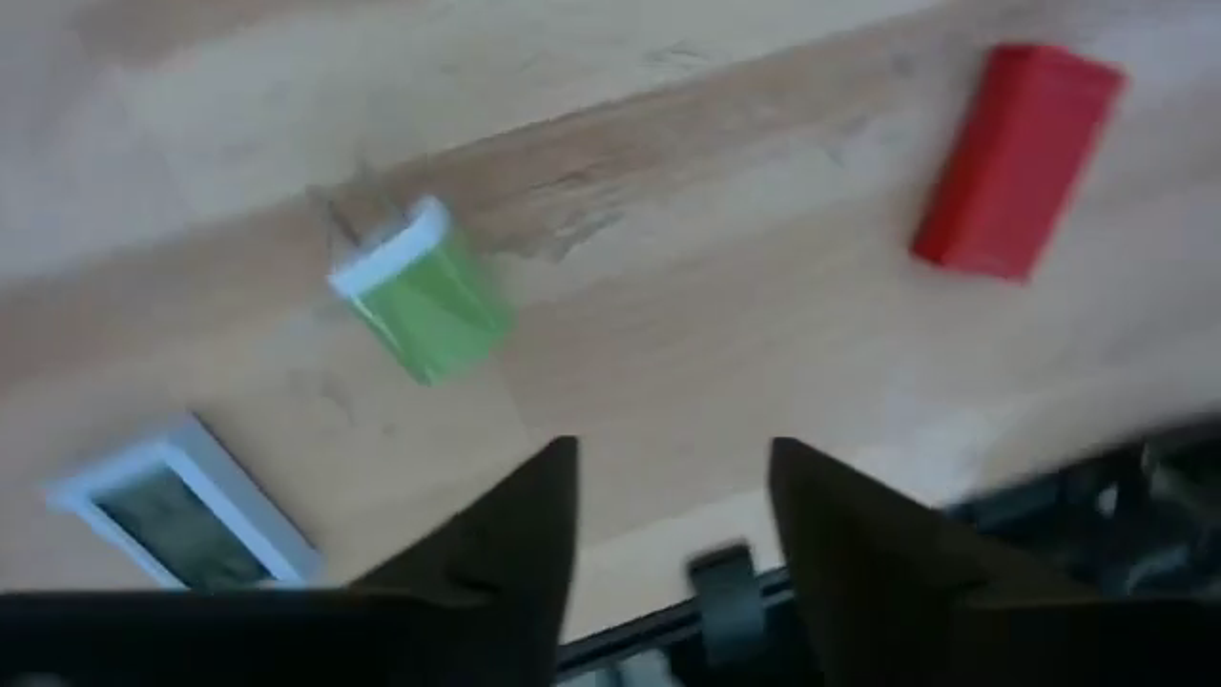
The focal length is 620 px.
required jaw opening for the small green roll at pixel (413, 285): 36 millimeters
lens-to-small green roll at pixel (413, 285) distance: 138 millimeters
